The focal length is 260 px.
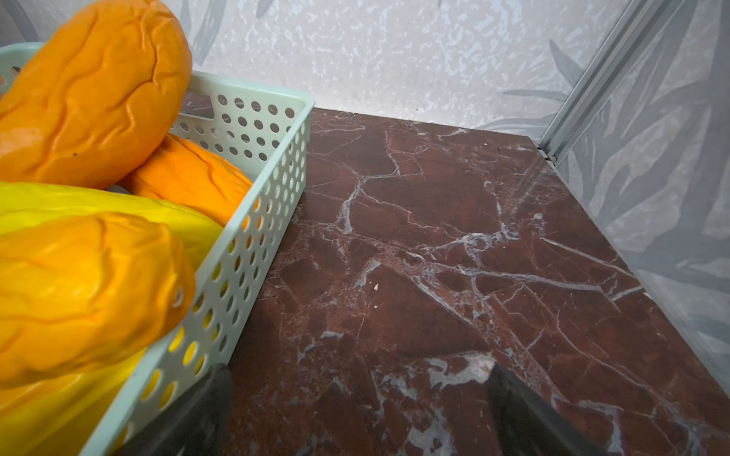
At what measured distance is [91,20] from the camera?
0.489ft

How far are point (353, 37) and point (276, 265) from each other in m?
0.324

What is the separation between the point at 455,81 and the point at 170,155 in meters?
0.386

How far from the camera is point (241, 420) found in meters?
0.136

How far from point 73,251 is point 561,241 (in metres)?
0.338

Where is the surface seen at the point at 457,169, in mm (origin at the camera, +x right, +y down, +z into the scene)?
(126, -70, 320)

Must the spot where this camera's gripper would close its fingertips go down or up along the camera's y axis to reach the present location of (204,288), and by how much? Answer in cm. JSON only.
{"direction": "up", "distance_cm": 2.9}

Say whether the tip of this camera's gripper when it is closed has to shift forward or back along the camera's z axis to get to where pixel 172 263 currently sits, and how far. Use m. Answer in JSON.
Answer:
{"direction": "back", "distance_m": 0.017}

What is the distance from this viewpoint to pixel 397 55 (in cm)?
37.0

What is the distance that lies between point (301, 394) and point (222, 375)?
0.073 metres

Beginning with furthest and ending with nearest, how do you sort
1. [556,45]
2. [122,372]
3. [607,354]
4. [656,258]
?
1. [556,45]
2. [656,258]
3. [607,354]
4. [122,372]

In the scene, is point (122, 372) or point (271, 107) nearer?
point (122, 372)

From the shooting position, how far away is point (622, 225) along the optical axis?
324mm

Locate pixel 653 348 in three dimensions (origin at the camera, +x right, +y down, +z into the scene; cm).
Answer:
(22.5, 8.4, 19.4)

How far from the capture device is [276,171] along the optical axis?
0.157 metres

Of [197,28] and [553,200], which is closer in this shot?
[553,200]

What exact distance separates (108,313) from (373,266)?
165 mm

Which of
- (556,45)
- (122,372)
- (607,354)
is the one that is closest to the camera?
(122,372)

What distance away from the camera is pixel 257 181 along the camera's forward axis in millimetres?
137

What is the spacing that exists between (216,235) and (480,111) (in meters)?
0.434

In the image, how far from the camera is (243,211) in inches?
4.81

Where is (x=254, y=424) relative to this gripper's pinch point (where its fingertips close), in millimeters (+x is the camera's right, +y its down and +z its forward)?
(-55, 46, 41)

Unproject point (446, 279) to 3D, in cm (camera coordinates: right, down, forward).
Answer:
(7.4, 3.9, 21.1)

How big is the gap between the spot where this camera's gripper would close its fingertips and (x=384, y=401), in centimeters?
7.1

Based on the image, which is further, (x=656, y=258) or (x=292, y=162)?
(x=656, y=258)

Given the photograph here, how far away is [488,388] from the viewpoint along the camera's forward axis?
3.73 inches

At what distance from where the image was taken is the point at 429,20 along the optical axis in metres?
0.342
